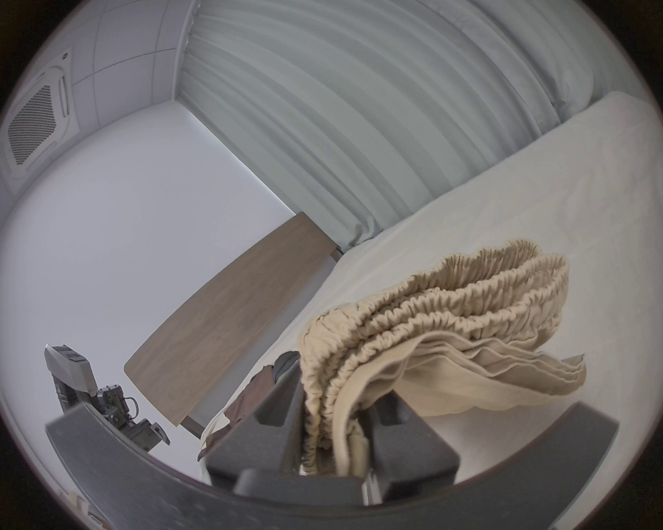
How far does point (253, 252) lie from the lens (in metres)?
1.048

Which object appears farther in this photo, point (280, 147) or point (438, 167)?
point (280, 147)

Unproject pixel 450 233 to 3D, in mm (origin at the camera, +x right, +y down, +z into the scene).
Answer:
(352, -96, 462)

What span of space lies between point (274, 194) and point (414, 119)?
1.105m

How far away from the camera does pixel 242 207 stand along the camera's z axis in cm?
117.6

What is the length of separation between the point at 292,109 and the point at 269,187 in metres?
0.594

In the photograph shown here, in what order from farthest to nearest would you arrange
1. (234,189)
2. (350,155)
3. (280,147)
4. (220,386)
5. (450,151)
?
(234,189) → (280,147) → (350,155) → (220,386) → (450,151)

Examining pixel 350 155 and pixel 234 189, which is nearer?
pixel 350 155

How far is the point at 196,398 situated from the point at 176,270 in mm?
687

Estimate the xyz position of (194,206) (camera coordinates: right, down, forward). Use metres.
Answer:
(-0.914, -0.395, 0.992)

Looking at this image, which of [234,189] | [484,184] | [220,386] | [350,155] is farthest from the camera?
[234,189]

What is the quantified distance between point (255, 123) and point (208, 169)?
0.504m

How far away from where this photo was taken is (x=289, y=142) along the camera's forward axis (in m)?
1.008

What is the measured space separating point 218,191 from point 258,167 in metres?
0.350

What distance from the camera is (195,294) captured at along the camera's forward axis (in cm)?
80.4

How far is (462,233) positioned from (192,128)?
2.125m

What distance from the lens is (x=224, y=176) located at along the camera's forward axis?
117.3cm

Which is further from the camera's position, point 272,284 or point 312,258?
point 312,258

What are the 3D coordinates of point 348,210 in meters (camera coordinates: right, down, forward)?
(0.119, -0.357, 1.135)

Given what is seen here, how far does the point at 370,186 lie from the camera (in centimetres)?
97.8

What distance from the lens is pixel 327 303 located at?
30.90 inches

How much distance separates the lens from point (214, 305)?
831 mm

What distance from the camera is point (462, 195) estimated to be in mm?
585
